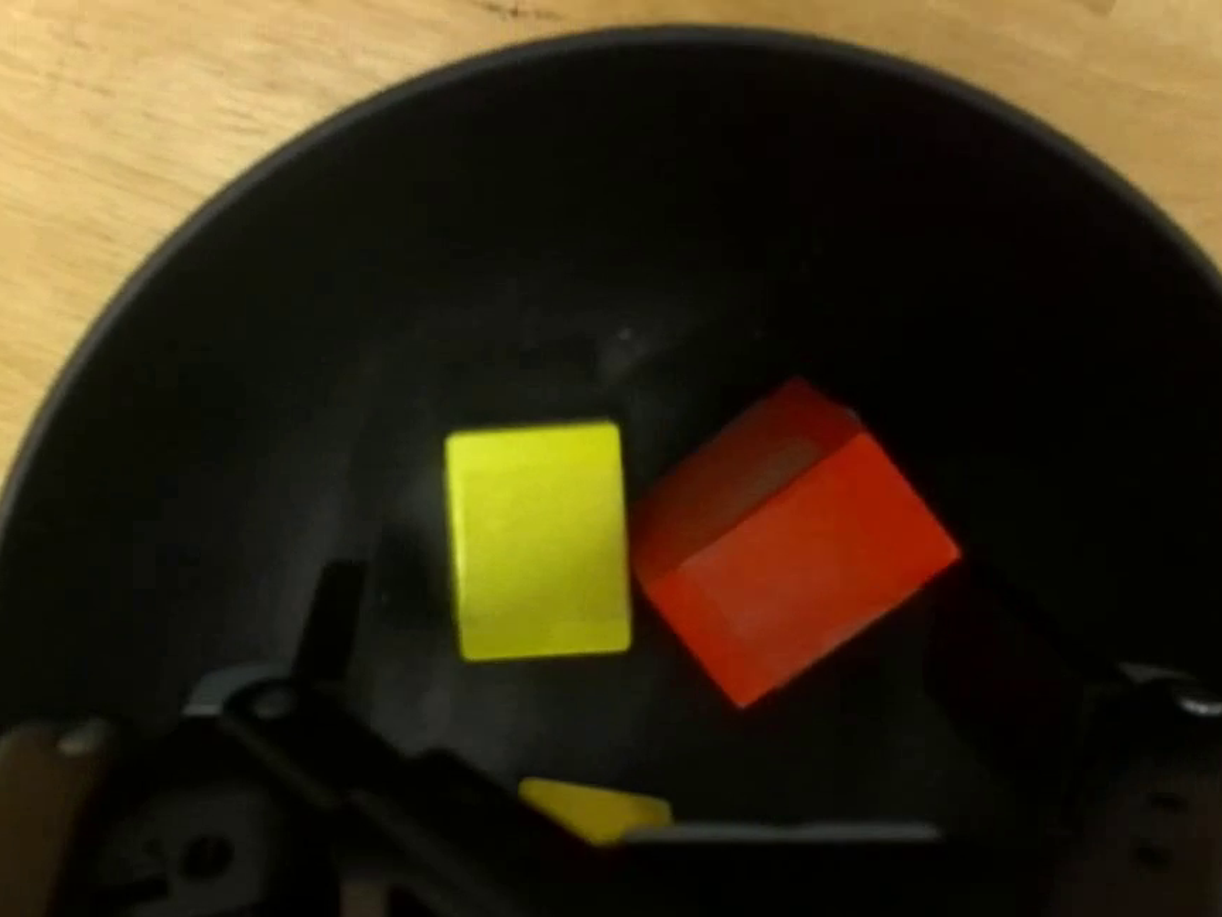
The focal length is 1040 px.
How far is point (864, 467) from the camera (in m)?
0.149
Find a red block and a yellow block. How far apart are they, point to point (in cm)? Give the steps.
Red block: at (805, 559), depth ≈ 15.1 cm
Yellow block: at (540, 541), depth ≈ 16.3 cm
Difference across the image ≈ 3.8 cm
Depth difference = 16.3 − 15.1 = 1.2 cm
Straight-line distance = √(difference across the image² + depth difference²) = √(3.8² + 1.2²) = 4.0 cm
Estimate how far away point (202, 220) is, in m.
0.118
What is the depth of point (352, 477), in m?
0.179
